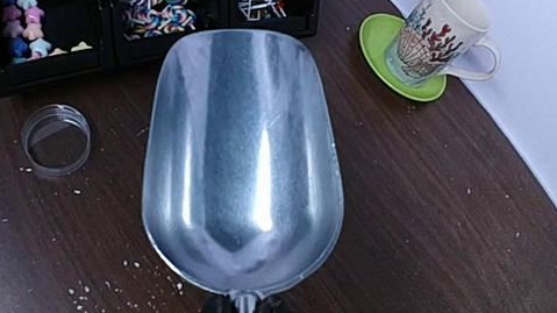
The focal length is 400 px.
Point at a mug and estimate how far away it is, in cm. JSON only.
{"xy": [449, 23], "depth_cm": 40.6}
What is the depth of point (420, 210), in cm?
41.5
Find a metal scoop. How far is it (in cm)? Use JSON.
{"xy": [245, 206], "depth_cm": 12.2}
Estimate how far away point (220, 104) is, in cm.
14.1
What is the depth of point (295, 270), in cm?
10.0
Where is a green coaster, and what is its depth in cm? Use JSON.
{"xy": [379, 29], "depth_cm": 54.6}
